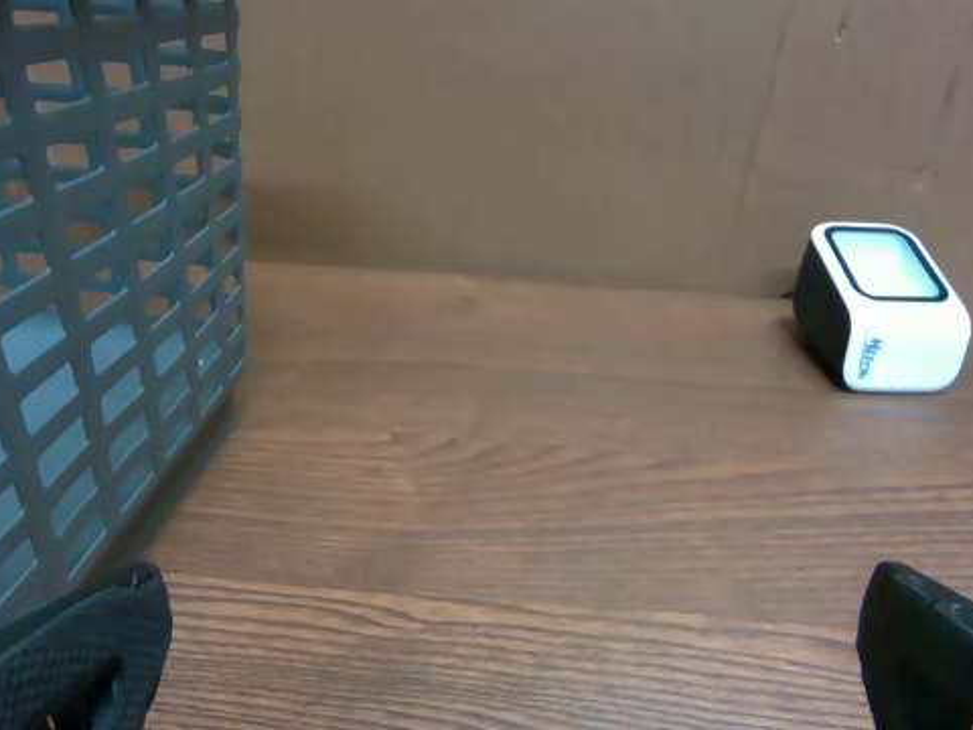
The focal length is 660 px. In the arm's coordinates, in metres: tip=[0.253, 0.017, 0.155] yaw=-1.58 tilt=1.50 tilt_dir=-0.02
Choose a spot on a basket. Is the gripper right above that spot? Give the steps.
Basket: pixel (37, 286)
Spot straight below the gripper: below the image
Offset right in the image ≈ -0.141 m
Offset up in the image ≈ 0.119 m
Image right, in the arm's axes = (cos(yaw), sin(yaw)) = (cos(-1.58), sin(-1.58)) = (-0.009, -1.000)
Image up, in the arm's axes = (-sin(yaw), cos(yaw)) = (1.000, -0.009)
Move = offset right * image right + offset up * image up = -0.141 * (-0.009, -1.000) + 0.119 * (1.000, -0.009) = (0.120, 0.140) m
New position = tip + move = (0.253, 0.017) + (0.120, 0.140) = (0.373, 0.157) m
Length of the move = sqrt(0.120^2 + 0.140^2) = 0.184 m
Lined up (within 0.02 m)? 0.184 >= 0.02, so no
